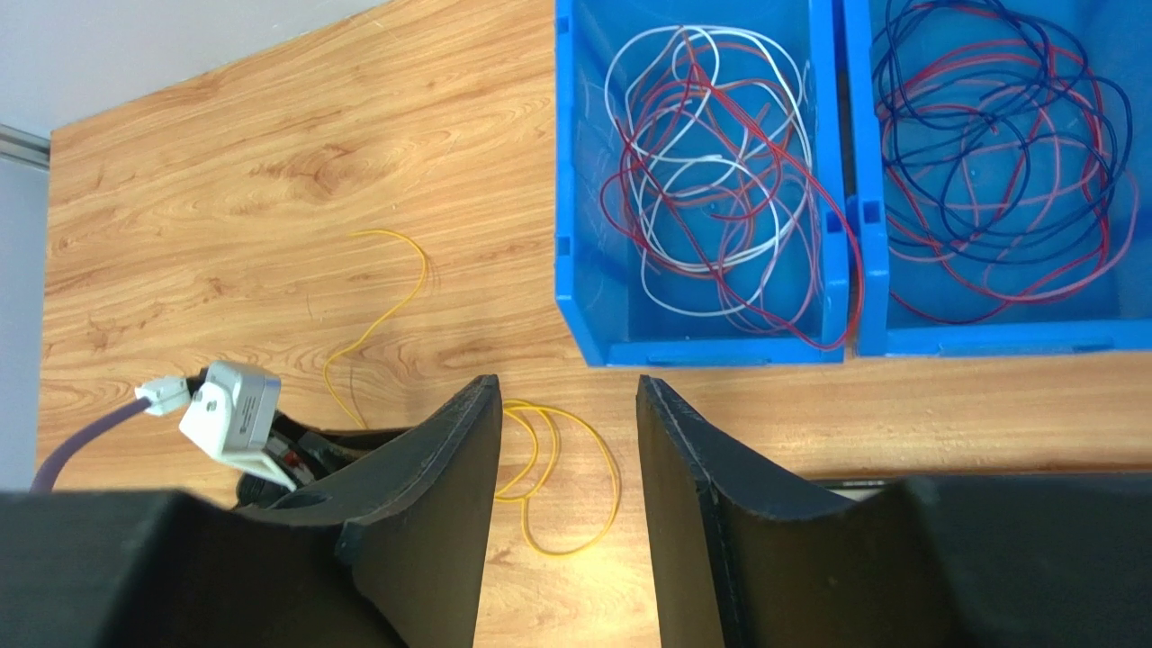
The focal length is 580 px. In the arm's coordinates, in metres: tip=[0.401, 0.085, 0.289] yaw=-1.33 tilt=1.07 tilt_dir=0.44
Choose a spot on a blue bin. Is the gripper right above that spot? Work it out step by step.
Blue bin: at (614, 327)
Where the gripper would land: (709, 403)
Gap right in the picture ≈ -0.055 m
Gap up in the picture ≈ 0.050 m
Picture right, in the arm's axes = (cos(yaw), sin(yaw)) = (cos(-1.33), sin(-1.33)) = (0.238, -0.971)
Picture up, in the arm's axes = (-sin(yaw), cos(yaw)) = (0.971, 0.238)
Move = gap right * picture right + gap up * picture up = -0.055 * (0.238, -0.971) + 0.050 * (0.971, 0.238) = (0.035, 0.065) m
Goal = tip + move = (0.401, 0.085) + (0.035, 0.065) = (0.436, 0.150) m
Length of the move = sqrt(0.035^2 + 0.065^2) = 0.074 m
Lined up (within 0.02 m)? 0.074 >= 0.02, so no
